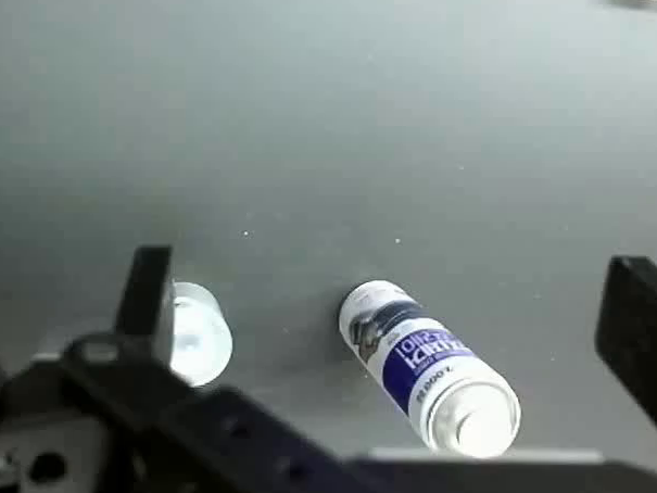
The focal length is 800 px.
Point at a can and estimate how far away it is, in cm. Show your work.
Pixel: (427, 373)
Edges: (396, 407), (457, 338)
Span in the image = √((457 - 396)² + (407 - 338)²) = 92 px
True span ≈ 5.9 cm
Distance from the camera = focal length · true span / span in the image = 800 · 5.9 / 92 = 51.3 cm
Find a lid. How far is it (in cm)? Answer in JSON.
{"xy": [200, 337], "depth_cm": 54.0}
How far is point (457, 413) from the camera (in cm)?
46.1
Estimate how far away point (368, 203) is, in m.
0.611
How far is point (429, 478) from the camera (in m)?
0.093
